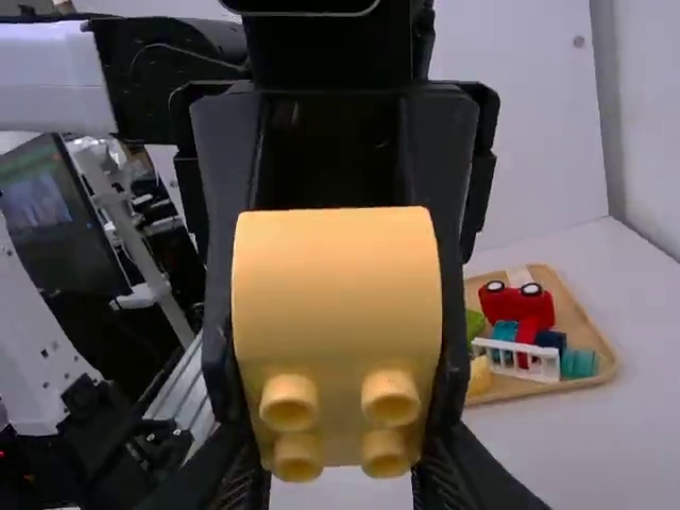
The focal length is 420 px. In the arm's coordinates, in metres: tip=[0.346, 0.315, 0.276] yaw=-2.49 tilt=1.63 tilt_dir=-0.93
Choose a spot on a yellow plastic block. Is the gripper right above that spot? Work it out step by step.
Yellow plastic block: pixel (337, 288)
Spot straight below the gripper: below the picture
Error right in the picture ≈ 0.011 m
Error up in the picture ≈ -0.017 m (measured in the arm's xy plane; from this camera angle, the point appears above the landing spot)
Picture right, in the arm's axes = (cos(yaw), sin(yaw)) = (cos(-2.49), sin(-2.49)) = (-0.795, -0.606)
Picture up, in the arm's axes = (-sin(yaw), cos(yaw)) = (0.606, -0.795)
Move = error right × picture right + error up × picture up = 0.011 × (-0.795, -0.606) + (-0.017) × (0.606, -0.795) = (-0.019, 0.007) m
Goal = tip + move = (0.346, 0.315) + (-0.019, 0.007) = (0.327, 0.322) m
Length of the move = √((-0.019)² + 0.007²) = 0.02025 m
Lined up (within 0.02 m)? 0.02025 ≥ 0.02, so no
